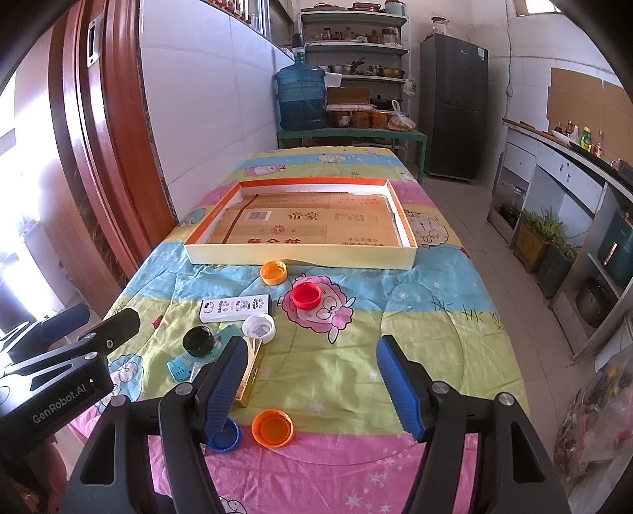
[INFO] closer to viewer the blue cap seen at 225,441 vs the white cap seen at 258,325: the blue cap
